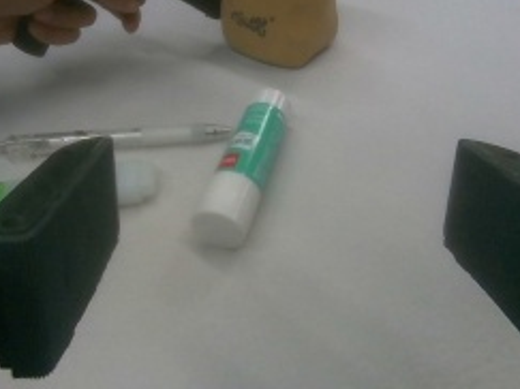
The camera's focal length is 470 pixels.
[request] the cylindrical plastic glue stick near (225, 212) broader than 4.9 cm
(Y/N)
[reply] N
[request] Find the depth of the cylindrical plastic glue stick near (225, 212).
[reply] 201 mm
